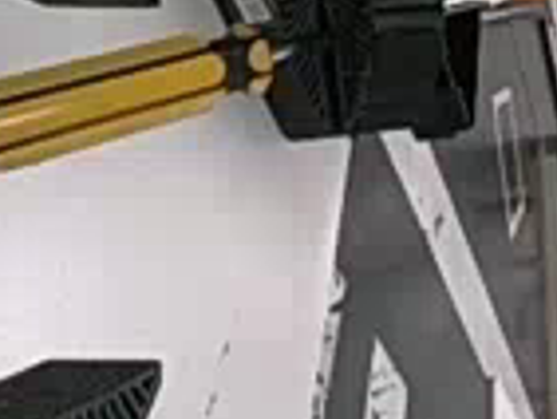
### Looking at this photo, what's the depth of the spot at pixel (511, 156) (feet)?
From where the picture was taken, the spot at pixel (511, 156) is about 22.0 ft away.

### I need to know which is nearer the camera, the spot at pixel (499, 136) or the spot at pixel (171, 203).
For the spot at pixel (499, 136) versus the spot at pixel (171, 203), closer to the camera is the spot at pixel (171, 203).

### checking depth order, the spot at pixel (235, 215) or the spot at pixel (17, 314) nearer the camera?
Comparing the spot at pixel (235, 215) with the spot at pixel (17, 314), the nearer to the camera is the spot at pixel (17, 314).

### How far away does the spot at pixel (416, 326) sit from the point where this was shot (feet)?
The spot at pixel (416, 326) sits 11.9 ft from the camera.

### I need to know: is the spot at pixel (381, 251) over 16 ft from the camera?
no

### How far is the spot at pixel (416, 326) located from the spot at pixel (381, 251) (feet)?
The direct distance between the spot at pixel (416, 326) and the spot at pixel (381, 251) works out to 1.5 ft.

